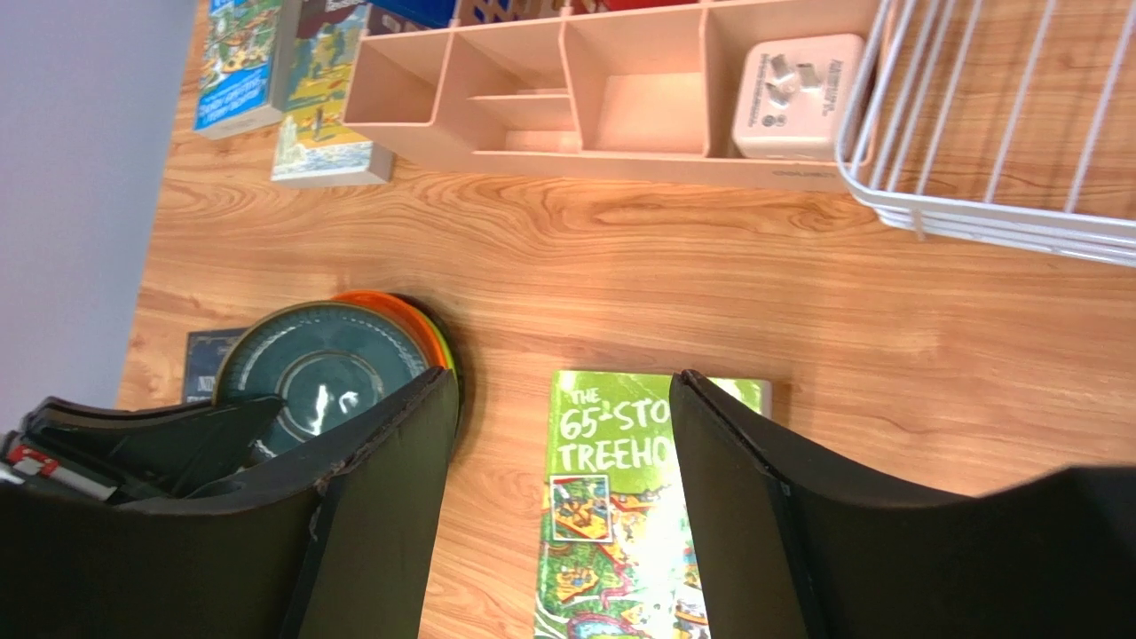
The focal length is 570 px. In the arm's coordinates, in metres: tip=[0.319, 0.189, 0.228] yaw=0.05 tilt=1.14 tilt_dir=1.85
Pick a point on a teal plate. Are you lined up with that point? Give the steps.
Teal plate: pixel (325, 356)
Spot straight below the gripper: (723, 410)
Offset right in the picture ~ -0.258 m
Offset up in the picture ~ 0.040 m
Picture right, in the arm's axes = (cos(yaw), sin(yaw)) = (cos(0.05), sin(0.05)) = (0.999, 0.050)
Picture up, in the arm's axes = (-sin(yaw), cos(yaw)) = (-0.050, 0.999)
Move = offset right * picture right + offset up * picture up = -0.258 * (0.999, 0.050) + 0.040 * (-0.050, 0.999) = (-0.260, 0.027) m
Goal = tip + move = (0.319, 0.189) + (-0.260, 0.027) = (0.059, 0.216) m
Distance to move = sqrt((-0.260)**2 + 0.027**2) = 0.261 m
Lined up (within 0.02 m)? 0.261 >= 0.02, so no
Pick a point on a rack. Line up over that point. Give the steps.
Rack: pixel (593, 94)
Spot straight below the gripper: (723, 410)
Offset right in the picture ~ -0.058 m
Offset up in the picture ~ 0.192 m
Picture right, in the arm's axes = (cos(yaw), sin(yaw)) = (cos(0.05), sin(0.05)) = (0.999, 0.050)
Picture up, in the arm's axes = (-sin(yaw), cos(yaw)) = (-0.050, 0.999)
Move = offset right * picture right + offset up * picture up = -0.058 * (0.999, 0.050) + 0.192 * (-0.050, 0.999) = (-0.068, 0.189) m
Goal = tip + move = (0.319, 0.189) + (-0.068, 0.189) = (0.251, 0.378) m
Distance to move = sqrt((-0.068)**2 + 0.189**2) = 0.201 m
Lined up to begin with (within 0.02 m)? 0.201 >= 0.02, so no
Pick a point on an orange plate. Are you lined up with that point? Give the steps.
Orange plate: pixel (373, 300)
Spot straight below the gripper: (723, 410)
Offset right in the picture ~ -0.245 m
Offset up in the picture ~ 0.084 m
Picture right, in the arm's axes = (cos(yaw), sin(yaw)) = (cos(0.05), sin(0.05)) = (0.999, 0.050)
Picture up, in the arm's axes = (-sin(yaw), cos(yaw)) = (-0.050, 0.999)
Move = offset right * picture right + offset up * picture up = -0.245 * (0.999, 0.050) + 0.084 * (-0.050, 0.999) = (-0.249, 0.072) m
Goal = tip + move = (0.319, 0.189) + (-0.249, 0.072) = (0.070, 0.261) m
Distance to move = sqrt((-0.249)**2 + 0.072**2) = 0.259 m
Lined up (within 0.02 m)? 0.259 >= 0.02, so no
